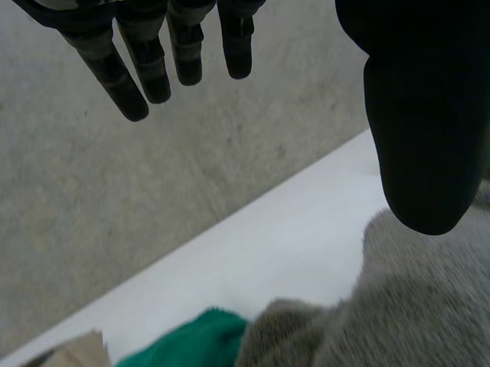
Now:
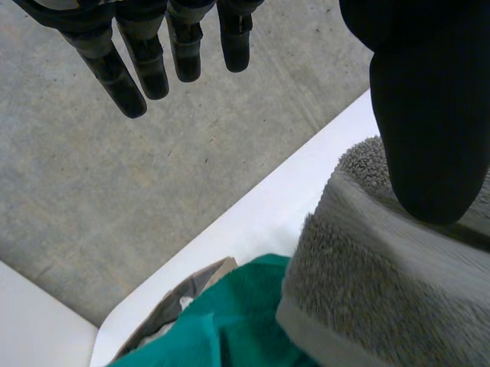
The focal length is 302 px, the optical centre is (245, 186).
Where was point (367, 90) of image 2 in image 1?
[267, 193]
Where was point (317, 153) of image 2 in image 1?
[212, 241]
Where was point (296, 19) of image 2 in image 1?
[212, 129]
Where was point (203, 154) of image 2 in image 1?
[107, 227]
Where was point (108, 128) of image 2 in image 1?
[15, 189]
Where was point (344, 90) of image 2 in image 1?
[247, 190]
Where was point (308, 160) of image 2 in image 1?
[203, 247]
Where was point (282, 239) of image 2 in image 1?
[156, 319]
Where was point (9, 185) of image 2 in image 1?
out of view
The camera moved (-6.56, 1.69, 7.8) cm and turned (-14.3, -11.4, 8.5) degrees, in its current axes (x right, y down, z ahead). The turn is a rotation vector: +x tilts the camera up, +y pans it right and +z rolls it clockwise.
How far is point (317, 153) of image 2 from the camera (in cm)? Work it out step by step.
Match in image 1: (212, 241)
Lens distortion: small
With the camera's turn undone = (212, 241) rotated by (14.3, 11.4, -8.5) degrees = (275, 165)
Disparity in x = 275 - 317 = -42 px
Pixels from centre = 275 - 245 = 30 px
Depth = (focal length * move right - pixels from centre * move ahead) / disparity = (302 * (-6.56) - 30 * 7.8) / (-42) = (-1981.12 - 234) / (-42) = -2215.12 / (-42) = 52.7 cm
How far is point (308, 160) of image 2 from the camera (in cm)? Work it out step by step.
Match in image 1: (203, 247)
Lens distortion: small
With the camera's turn undone = (203, 247) rotated by (14.3, 11.4, -8.5) degrees = (267, 172)
Disparity in x = 267 - 308 = -41 px
Pixels from centre = 267 - 245 = 22 px
Depth = (focal length * move right - pixels from centre * move ahead) / disparity = (302 * (-6.56) - 22 * 7.8) / (-41) = (-1981.12 - 171.6) / (-41) = -2152.72 / (-41) = 52.5 cm
